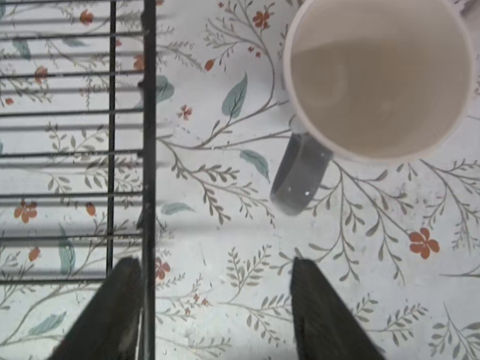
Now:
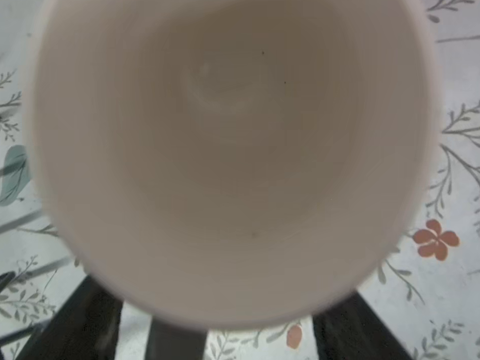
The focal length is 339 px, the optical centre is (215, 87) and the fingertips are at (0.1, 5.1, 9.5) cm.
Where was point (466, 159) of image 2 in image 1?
[457, 195]
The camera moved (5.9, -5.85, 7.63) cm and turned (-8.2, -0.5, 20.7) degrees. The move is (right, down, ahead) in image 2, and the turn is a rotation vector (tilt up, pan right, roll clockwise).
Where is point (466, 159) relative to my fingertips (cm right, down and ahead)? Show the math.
In image 1: (457, 195)
Lens distortion: small
Corrected for the turn = (457, 195) rotated by (8.2, 0.5, -20.7) degrees = (471, 54)
Shift in y = 54 − 159 = -105 px
Pixels from centre = 54 − 87 = -33 px
Depth = (focal length × move down − pixels from centre × move ahead) / shift = (339 × (-5.85) − (-33) × 7.63) / (-105) = (-1983.15 − (-251.79)) / (-105) = -1731.36 / (-105) = 16.5 cm
Right of the camera ≈ 12.2 cm
Down from the camera ≈ 3.3 cm
Offset = (right, down, depth) − fingertips = (12.2, 3.3, 16.5) − (0.1, 5.1, 9.5) = (12.1, -1.8, 7.0) cm
Would closing now pinch that exact spot? no
